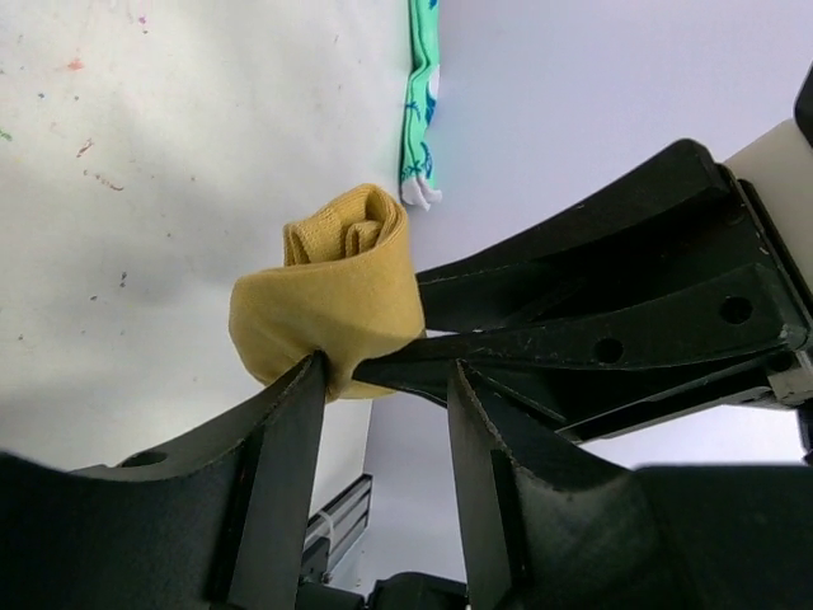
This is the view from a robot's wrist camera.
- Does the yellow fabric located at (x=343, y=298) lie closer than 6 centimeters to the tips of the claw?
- Yes
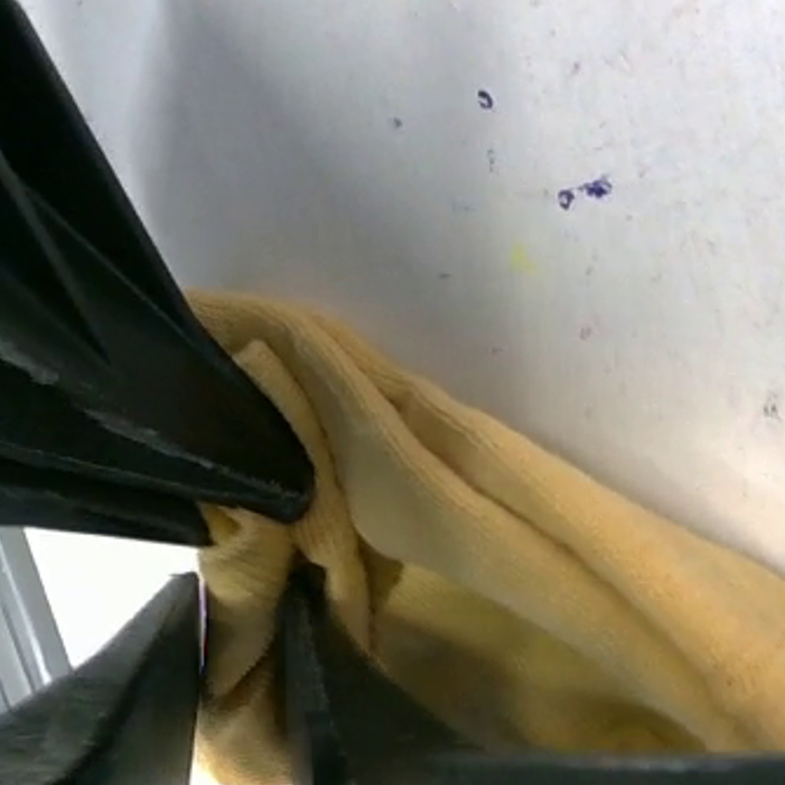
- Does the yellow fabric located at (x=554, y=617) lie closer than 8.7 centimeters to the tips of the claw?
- Yes
